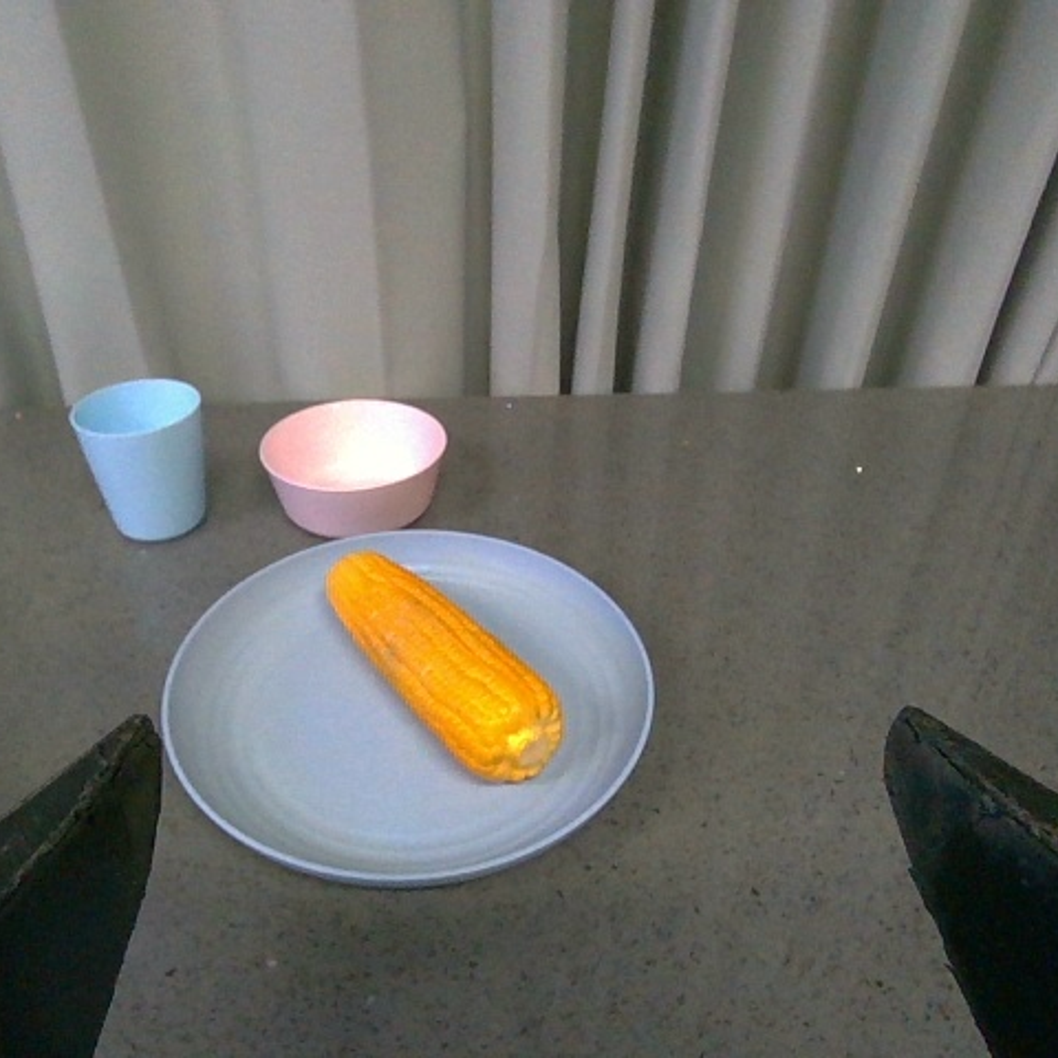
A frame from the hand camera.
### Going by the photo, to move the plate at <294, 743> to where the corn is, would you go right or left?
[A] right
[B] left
A

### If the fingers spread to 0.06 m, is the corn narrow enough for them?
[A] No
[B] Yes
B

